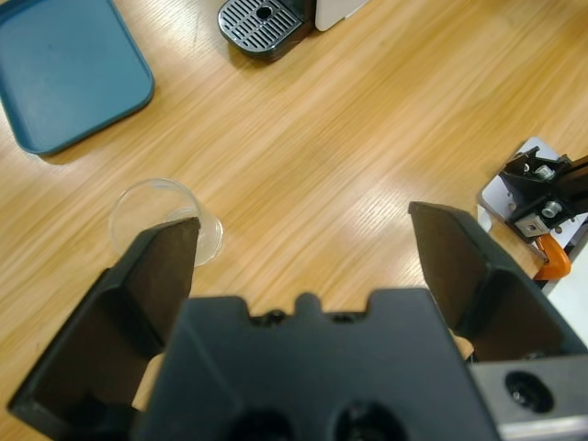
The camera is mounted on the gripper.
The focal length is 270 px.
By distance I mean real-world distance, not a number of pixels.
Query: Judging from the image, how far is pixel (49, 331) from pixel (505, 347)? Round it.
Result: Just about 39 centimetres.
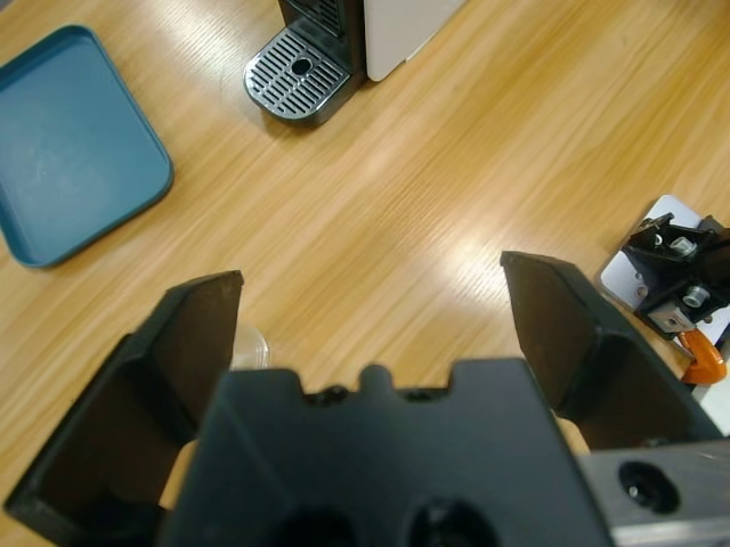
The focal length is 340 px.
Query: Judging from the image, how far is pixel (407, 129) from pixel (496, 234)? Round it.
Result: Just about 13 centimetres.
